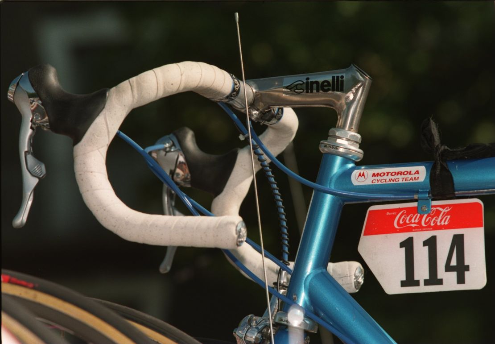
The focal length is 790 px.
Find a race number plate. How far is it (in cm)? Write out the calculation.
Position in the image: (426, 246)
Edges: (359, 246), (484, 247)
Size in pixels = sqrt((484 - 359)^2 + (247 - 246)^2) = 125 px
Physical size: about 12.4 cm
Distance = focal length * physical size / size in pixels = 790 * 12.4 / 125 = 78.4 cm
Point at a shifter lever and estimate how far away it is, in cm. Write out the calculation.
Position in the image: (25, 140)
Edges: (25, 222), (26, 72)
Size in pixels = sqrt((26 - 25)^2 + (222 - 72)^2) = 150 px
Physical size: about 13.9 cm
Distance = focal length * physical size / size in pixels = 790 * 13.9 / 150 = 73.2 cm
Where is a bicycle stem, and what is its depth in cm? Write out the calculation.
Position in the image: (311, 94)
Edges: (228, 102), (367, 93)
Size in pixels = sqrt((367 - 228)^2 + (102 - 93)^2) = 139 px
Physical size: about 14.0 cm
Distance = focal length * physical size / size in pixels = 790 * 14.0 / 139 = 79.6 cm
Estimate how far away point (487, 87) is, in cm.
100.5
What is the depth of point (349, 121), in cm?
79.3
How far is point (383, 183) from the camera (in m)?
0.772
